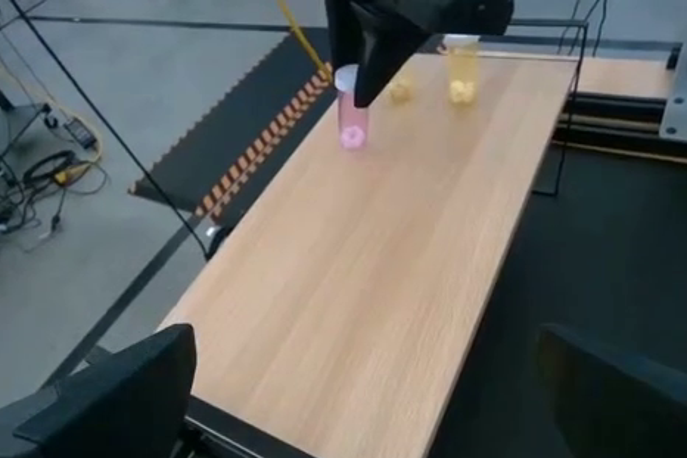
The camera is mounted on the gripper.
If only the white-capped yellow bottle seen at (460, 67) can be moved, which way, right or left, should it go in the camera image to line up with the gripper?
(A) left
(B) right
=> A
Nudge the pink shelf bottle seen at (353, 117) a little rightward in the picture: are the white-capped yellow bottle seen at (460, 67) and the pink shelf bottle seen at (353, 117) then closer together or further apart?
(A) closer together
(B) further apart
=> A
